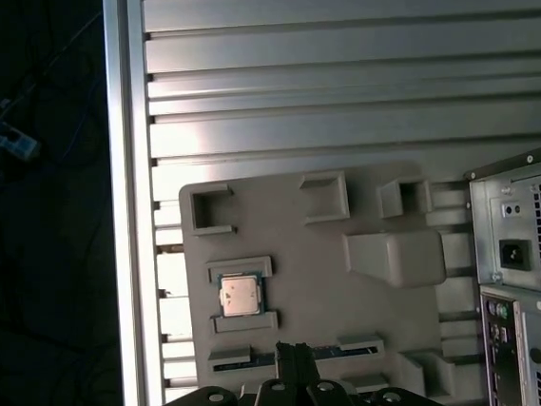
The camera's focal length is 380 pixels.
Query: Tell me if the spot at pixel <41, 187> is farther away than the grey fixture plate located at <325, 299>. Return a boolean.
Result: True
